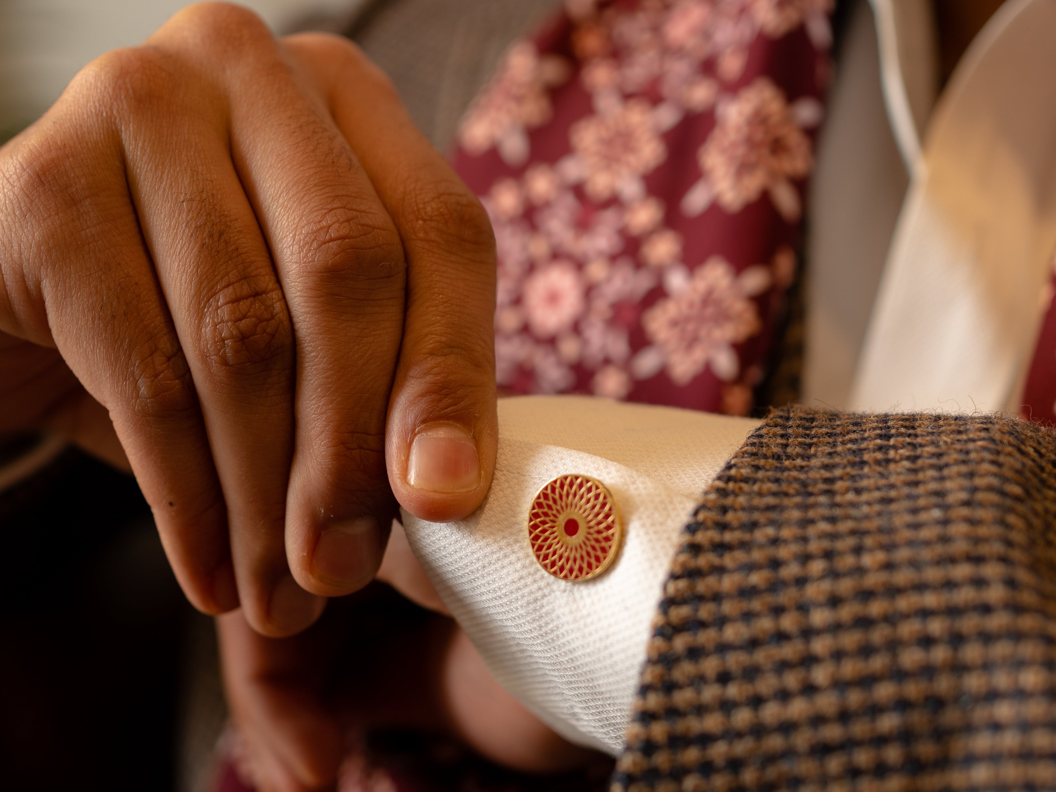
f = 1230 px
Depth of the shirt sleeve at (559,614) from the viewer? Measure in mm. 198
How far away from the viewer does the surface at (432,480) sit? Measure in mm. 197
The surface at (144,259) — depth? Measure in mm. 209
How far is the surface at (30,249) from me, looking through this camera? Measure in mm. 210
How far is the shirt sleeve at (559,614) away from the surface at (30,249)? Measure in mm. 110
The surface at (375,262) is how far from the camera? Measure in mm. 204
Not the pixel distance, the real one: how far is the surface at (432,480) from the surface at (375,262)? Measure in mm. 38
